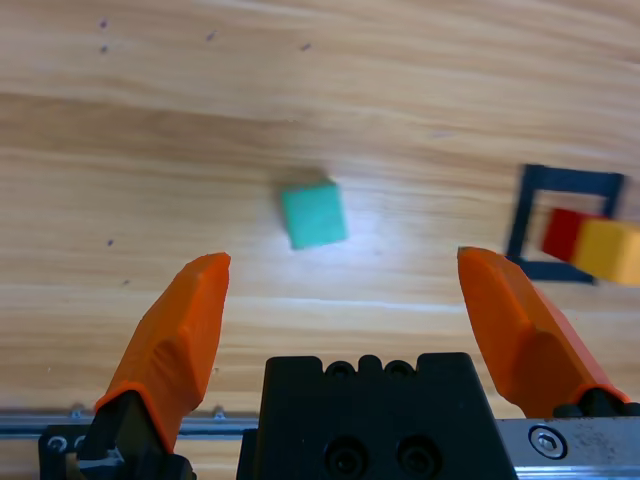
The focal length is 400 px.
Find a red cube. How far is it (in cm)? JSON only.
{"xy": [562, 233], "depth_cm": 32.4}
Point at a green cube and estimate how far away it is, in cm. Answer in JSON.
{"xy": [313, 214], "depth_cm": 27.2}
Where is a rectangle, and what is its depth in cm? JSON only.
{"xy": [526, 213], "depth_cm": 33.7}
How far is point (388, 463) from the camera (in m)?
0.06
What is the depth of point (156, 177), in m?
0.29
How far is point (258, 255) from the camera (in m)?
0.32
